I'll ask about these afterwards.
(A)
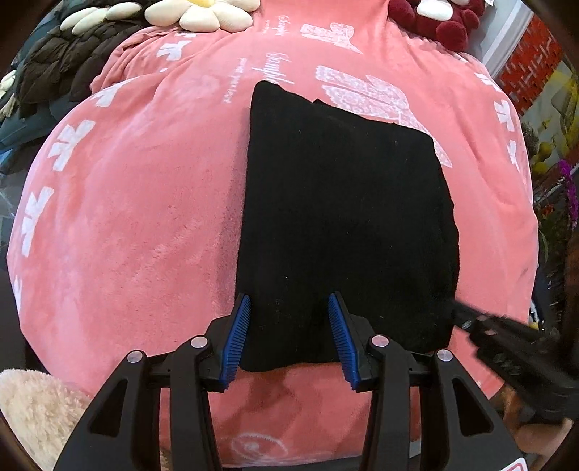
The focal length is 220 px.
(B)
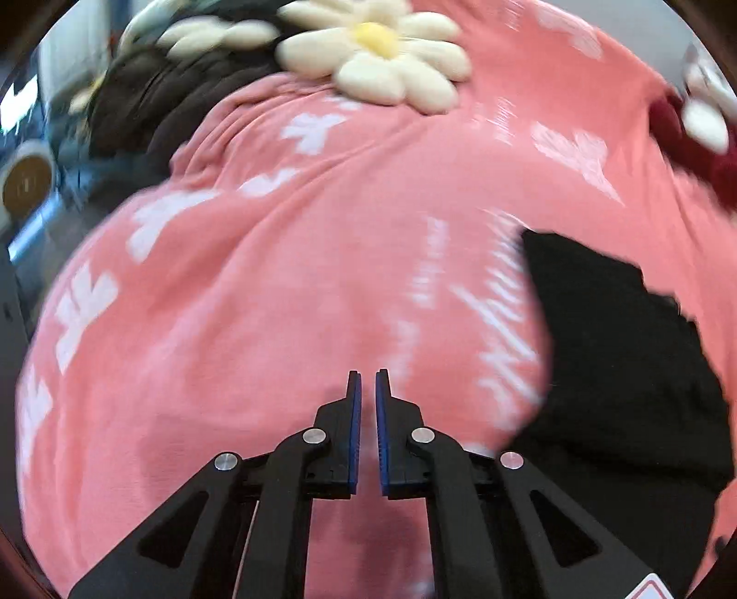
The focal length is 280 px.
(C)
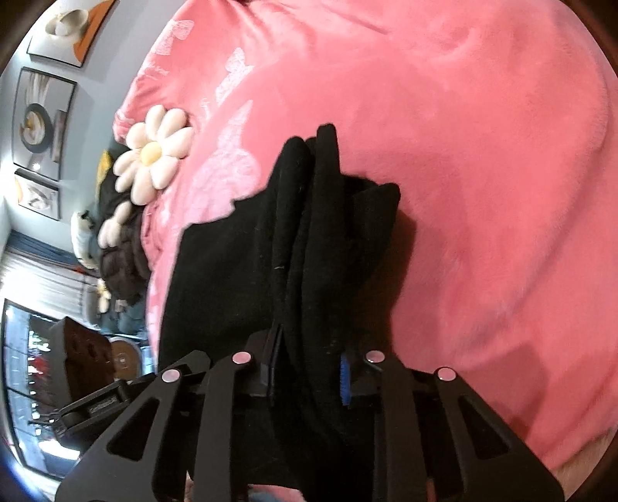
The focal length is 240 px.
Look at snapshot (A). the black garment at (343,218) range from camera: 0.158 m
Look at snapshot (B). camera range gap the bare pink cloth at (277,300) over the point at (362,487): 0.069 m
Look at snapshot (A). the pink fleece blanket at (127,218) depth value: 0.161 m
